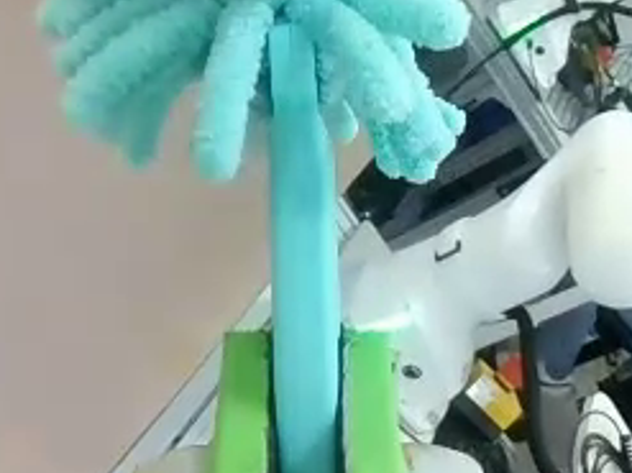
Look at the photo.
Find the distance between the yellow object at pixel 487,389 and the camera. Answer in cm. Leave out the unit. 108.4
